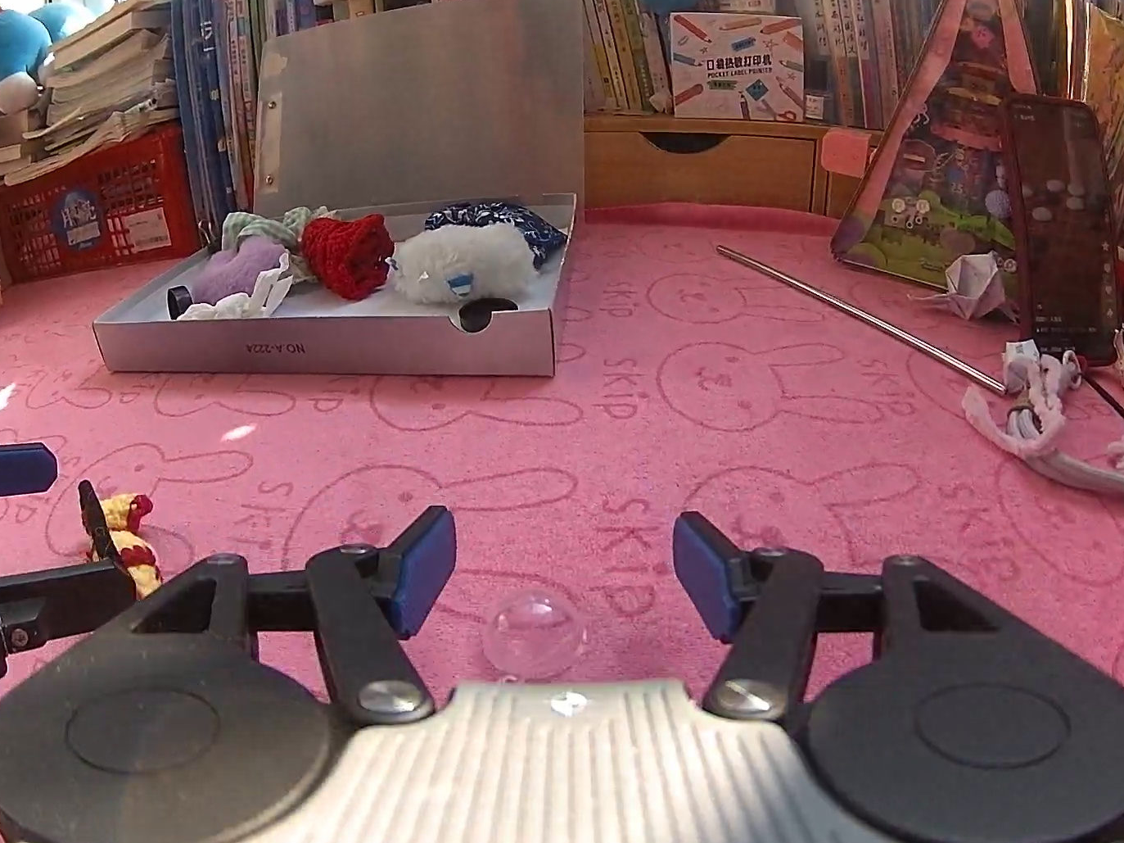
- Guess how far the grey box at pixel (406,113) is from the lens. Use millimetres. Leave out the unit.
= 484
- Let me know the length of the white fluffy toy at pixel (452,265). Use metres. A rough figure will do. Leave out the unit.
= 0.09
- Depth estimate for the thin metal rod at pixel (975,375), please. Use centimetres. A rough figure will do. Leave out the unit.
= 27
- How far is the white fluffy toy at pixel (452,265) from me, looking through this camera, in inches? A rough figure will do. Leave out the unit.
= 13
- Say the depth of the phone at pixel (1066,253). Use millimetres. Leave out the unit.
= 265
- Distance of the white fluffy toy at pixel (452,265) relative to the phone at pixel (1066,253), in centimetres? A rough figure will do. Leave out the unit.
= 37
